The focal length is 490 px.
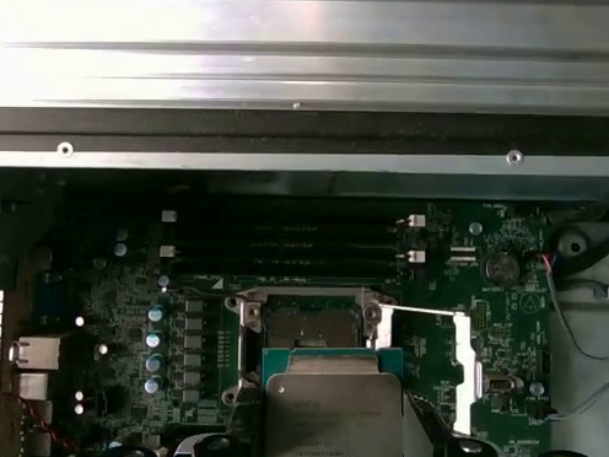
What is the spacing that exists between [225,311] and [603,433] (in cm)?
24.6

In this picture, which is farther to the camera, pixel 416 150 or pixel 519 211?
pixel 519 211

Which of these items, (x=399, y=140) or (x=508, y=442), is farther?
(x=508, y=442)

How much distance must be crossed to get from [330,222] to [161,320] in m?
0.117

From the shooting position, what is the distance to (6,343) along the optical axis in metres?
0.258

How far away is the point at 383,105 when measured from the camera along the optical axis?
1.055 ft

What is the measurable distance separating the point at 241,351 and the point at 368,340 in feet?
0.244

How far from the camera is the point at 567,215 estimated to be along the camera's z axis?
290 mm

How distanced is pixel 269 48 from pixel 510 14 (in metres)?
0.164

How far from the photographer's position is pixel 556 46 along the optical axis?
12.67 inches

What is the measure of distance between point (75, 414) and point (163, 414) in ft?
0.164

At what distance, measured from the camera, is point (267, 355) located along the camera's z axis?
152 millimetres

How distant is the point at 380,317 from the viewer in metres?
0.284

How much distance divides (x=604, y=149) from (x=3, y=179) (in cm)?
22.8

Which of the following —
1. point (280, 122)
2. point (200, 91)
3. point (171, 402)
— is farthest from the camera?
point (200, 91)

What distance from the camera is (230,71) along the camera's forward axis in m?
0.319

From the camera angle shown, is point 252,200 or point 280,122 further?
point 252,200

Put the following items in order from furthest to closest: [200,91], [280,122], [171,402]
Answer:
1. [200,91]
2. [171,402]
3. [280,122]

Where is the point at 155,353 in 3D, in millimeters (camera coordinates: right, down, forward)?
(-89, 74, 289)

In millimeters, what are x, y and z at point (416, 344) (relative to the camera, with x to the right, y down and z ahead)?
(67, 69, 292)

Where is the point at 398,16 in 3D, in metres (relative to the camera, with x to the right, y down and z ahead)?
(0.063, -0.143, 0.322)

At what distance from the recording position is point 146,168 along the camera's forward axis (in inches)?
5.87

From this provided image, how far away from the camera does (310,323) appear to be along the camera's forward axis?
0.950 ft
